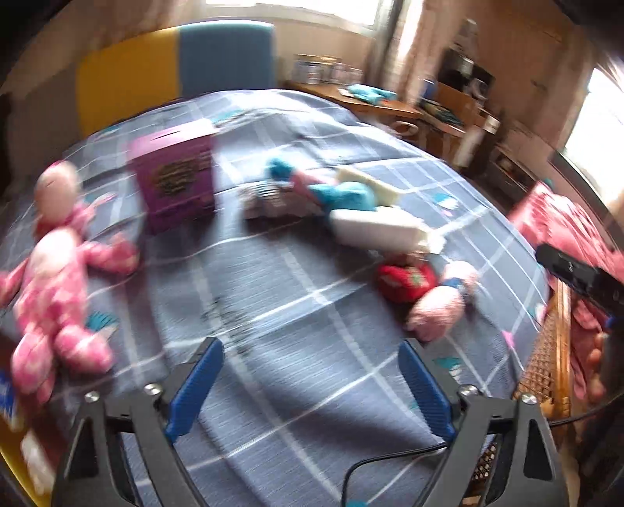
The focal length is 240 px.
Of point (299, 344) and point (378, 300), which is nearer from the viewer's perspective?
point (299, 344)

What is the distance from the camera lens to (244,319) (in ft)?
0.73

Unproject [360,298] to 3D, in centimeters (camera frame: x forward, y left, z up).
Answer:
(25.7, -5.6, -2.9)

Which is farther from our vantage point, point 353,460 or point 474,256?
point 474,256

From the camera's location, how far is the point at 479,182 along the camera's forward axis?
6.135 feet

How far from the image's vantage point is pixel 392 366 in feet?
0.70

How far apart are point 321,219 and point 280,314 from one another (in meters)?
0.16

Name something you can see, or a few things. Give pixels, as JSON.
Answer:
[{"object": "pink doll", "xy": [55, 273]}]

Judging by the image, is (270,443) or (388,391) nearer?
(270,443)

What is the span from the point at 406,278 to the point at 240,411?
0.652 ft

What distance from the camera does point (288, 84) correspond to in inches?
36.67

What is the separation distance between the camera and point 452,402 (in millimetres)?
61

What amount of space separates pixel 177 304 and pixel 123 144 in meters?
0.52

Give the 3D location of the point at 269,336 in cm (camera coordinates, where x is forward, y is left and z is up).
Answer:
(21.5, 3.7, -5.9)

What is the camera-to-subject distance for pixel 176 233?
0.28 metres

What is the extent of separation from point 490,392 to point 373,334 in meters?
0.17

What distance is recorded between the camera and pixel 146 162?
18.8cm

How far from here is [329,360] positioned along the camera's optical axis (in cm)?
21.1
